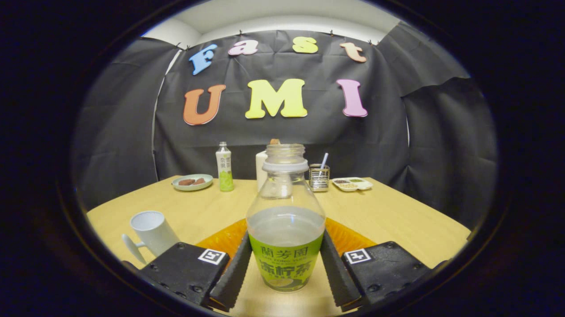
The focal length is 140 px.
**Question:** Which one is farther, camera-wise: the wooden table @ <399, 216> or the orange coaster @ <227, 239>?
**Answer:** The wooden table.

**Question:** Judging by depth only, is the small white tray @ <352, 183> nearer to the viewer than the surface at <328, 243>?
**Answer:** No.

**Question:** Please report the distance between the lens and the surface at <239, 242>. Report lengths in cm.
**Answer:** Approximately 9.1 centimeters.

